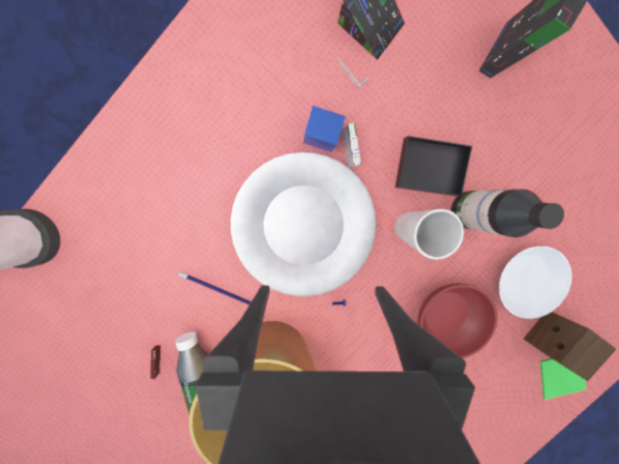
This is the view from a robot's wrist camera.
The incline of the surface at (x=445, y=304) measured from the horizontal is 0 deg.
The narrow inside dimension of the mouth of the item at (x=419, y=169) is 8 cm.
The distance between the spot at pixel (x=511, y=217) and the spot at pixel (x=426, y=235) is 11 cm.
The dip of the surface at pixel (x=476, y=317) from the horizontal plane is 44 deg.
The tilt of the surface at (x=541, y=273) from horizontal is 0 deg.
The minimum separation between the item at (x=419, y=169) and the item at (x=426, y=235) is 3 cm.
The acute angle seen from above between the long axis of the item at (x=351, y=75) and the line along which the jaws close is 48 deg.
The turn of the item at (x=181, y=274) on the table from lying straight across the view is 26 deg.
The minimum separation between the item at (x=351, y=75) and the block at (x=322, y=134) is 6 cm.
